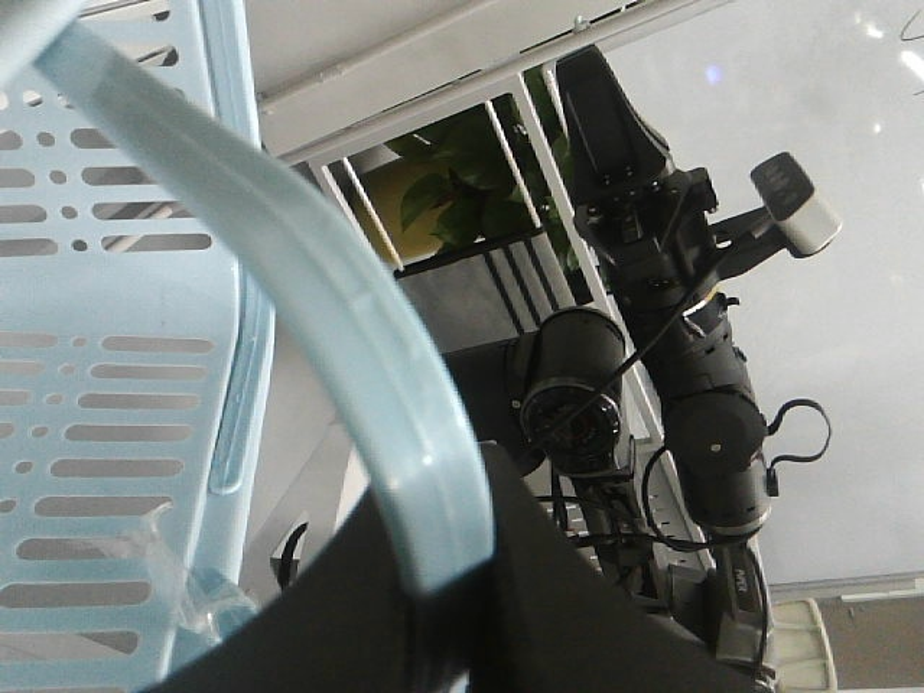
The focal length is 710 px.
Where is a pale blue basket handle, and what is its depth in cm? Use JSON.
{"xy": [373, 354], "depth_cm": 7.6}
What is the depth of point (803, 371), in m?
1.097
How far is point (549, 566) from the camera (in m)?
0.083
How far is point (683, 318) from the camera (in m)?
0.411
